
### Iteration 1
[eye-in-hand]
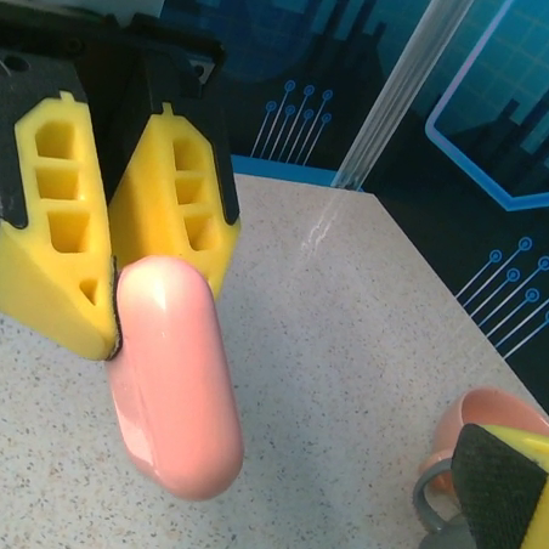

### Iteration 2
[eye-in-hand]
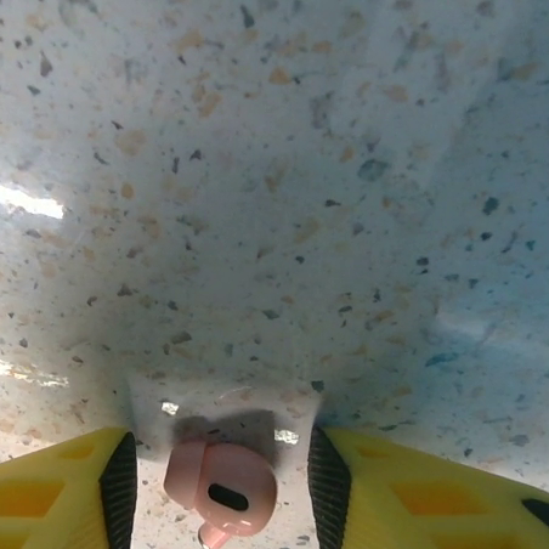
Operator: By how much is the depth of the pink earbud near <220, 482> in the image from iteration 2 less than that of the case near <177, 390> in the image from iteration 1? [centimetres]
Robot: 2.2 cm
